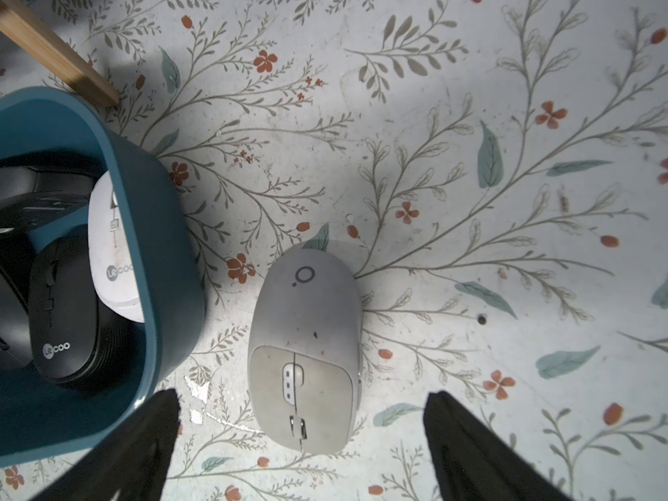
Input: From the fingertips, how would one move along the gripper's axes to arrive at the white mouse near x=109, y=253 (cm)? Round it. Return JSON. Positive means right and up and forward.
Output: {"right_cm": -12, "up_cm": 1, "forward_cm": 8}
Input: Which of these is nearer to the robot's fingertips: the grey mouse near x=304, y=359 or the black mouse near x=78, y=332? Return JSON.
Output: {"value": "grey mouse"}
